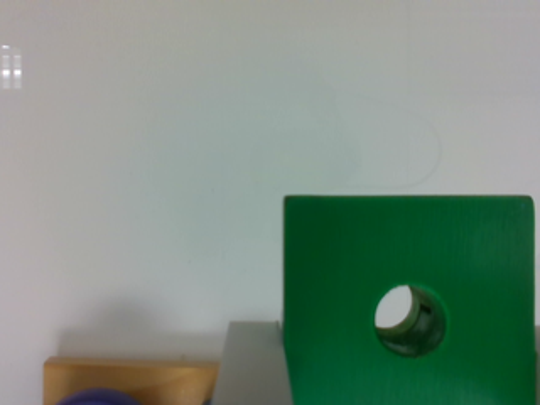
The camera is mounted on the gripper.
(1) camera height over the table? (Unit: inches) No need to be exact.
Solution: 14 inches
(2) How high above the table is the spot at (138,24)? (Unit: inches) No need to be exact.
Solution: 0 inches
